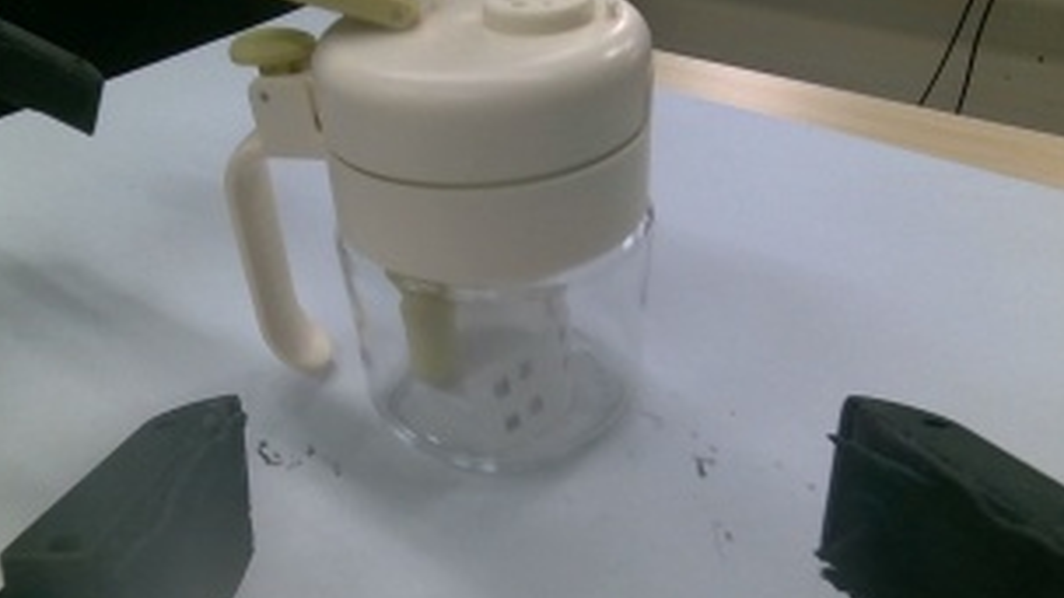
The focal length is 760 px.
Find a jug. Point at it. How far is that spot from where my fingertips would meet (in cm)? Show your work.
Where the fingertips would meet: at (527, 431), depth ≈ 11.2 cm
Jug: at (460, 99), depth ≈ 14.9 cm
Ahead = object depth - fingertip depth = 14.9 - 11.2 = 3.7 cm
Right of the fingertips ≈ -1.0 cm
Down from the fingertips ≈ -6.3 cm
Total distance = √(ahead² + right² + down²) = √(3.7² + (-1.0)² + (-6.3)²) = 7.4 cm
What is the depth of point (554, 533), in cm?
20.6
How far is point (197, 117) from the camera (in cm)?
43.5
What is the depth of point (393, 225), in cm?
16.9
